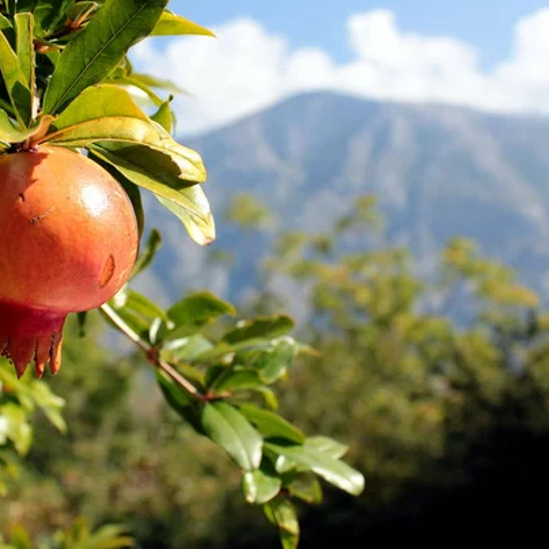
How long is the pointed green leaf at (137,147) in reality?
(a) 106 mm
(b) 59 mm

b

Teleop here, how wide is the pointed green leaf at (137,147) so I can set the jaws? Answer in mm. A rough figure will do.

18 mm

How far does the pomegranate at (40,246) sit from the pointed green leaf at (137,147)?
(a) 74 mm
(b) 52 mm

a

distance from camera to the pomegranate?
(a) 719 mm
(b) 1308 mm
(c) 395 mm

c

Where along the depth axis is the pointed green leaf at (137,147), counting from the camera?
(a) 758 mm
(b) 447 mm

b

